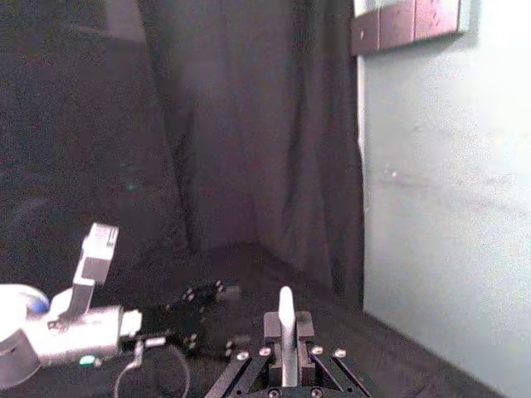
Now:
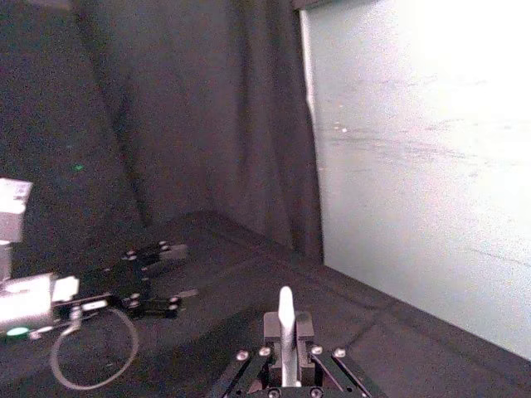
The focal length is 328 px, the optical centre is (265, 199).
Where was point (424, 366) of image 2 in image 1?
out of view
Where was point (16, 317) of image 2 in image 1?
[88, 347]
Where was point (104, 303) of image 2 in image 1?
[164, 341]
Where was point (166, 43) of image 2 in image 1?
[228, 83]
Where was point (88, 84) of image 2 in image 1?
[155, 118]
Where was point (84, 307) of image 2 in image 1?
[146, 342]
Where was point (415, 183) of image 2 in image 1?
[467, 235]
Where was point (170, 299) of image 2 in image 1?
[226, 344]
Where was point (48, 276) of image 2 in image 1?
[117, 309]
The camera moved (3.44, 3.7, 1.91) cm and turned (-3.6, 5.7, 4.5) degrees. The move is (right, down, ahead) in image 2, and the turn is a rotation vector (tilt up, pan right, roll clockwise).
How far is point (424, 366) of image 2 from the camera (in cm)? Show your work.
Same point in image 1: out of view, so can't triangulate
Depth by eye ≈ 36.7 cm
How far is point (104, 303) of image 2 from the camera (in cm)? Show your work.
Same point in image 1: (164, 341)
Lens distortion: small
With the camera's turn undone = (164, 341) rotated by (3.6, -5.7, -4.5) degrees = (141, 330)
Disparity in x = 141 − 104 = 37 px
Pixels from centre = 141 − 265 = -124 px
Depth = (focal length × move right − pixels from centre × move ahead) ÷ disparity = (328 × 3.44 − (-124) × 1.91) ÷ 37 = (1128.32 − (-236.84)) ÷ 37 = 1365.16 ÷ 37 = 36.9 cm
